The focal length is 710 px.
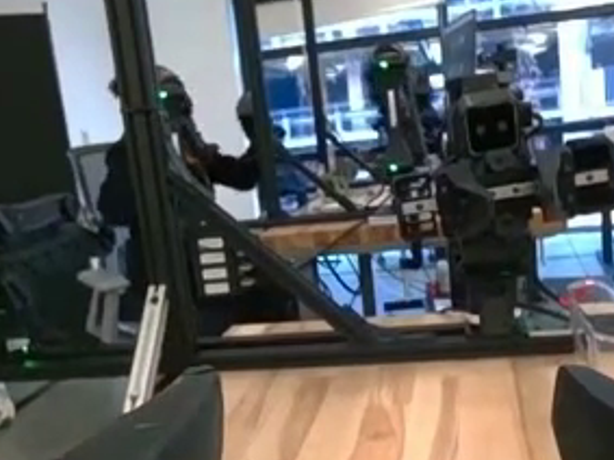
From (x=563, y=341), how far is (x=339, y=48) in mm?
4121

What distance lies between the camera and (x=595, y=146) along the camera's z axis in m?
0.563

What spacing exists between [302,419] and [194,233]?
26.9 centimetres

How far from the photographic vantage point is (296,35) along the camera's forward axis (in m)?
3.419

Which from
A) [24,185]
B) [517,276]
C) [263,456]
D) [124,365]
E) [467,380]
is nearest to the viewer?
[263,456]

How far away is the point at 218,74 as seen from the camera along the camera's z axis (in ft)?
11.620

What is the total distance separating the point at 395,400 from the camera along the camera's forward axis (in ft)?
2.177

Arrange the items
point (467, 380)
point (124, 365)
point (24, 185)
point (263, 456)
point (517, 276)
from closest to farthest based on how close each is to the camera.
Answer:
point (263, 456)
point (467, 380)
point (517, 276)
point (124, 365)
point (24, 185)

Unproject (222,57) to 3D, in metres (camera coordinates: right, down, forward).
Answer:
(-0.407, -0.832, 3.537)

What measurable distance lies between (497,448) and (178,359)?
411mm

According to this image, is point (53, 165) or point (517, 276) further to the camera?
point (53, 165)

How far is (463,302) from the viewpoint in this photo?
851 mm

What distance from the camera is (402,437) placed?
581mm

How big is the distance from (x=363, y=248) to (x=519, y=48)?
10.661 ft

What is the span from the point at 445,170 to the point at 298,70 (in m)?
2.926

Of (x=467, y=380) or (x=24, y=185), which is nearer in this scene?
(x=467, y=380)

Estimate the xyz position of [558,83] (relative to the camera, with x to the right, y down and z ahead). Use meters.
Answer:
(1.618, -0.936, 4.547)

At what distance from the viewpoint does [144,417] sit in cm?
8.8

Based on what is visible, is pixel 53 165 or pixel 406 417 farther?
pixel 53 165

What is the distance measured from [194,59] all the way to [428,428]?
3187 millimetres

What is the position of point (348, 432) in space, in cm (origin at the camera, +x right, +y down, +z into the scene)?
(3.6, 17.7, 60.5)

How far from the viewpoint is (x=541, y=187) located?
0.580m

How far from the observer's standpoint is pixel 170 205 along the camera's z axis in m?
0.788
